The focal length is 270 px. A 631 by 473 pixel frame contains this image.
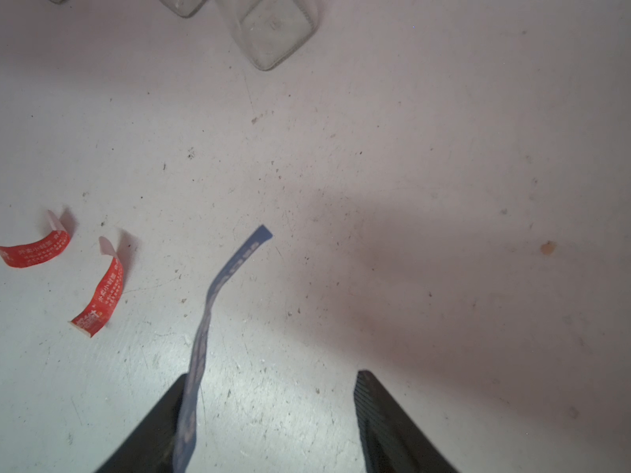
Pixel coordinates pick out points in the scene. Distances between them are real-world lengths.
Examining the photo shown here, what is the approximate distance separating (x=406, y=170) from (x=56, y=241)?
0.271m

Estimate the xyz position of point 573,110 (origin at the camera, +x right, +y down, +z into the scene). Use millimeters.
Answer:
(144, -67, 175)

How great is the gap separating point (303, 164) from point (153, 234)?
0.121 meters

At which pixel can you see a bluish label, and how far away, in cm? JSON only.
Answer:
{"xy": [205, 327], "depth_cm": 17.4}

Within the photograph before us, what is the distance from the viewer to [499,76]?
180 mm

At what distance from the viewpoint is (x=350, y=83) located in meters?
0.187

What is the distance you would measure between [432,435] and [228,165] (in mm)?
200

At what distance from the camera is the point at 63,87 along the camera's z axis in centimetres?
20.8

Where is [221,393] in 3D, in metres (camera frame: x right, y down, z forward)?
(-0.063, 0.097, 0.168)

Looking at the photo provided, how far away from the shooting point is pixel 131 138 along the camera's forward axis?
19.6 centimetres

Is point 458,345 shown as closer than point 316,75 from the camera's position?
Yes

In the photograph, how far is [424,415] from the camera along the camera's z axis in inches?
6.29

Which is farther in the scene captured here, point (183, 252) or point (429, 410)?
point (183, 252)

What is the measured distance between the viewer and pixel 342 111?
185mm

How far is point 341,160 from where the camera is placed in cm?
18.1

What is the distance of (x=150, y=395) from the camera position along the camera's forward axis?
0.171m

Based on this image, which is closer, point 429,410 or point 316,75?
point 429,410

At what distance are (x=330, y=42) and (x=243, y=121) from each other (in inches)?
3.18
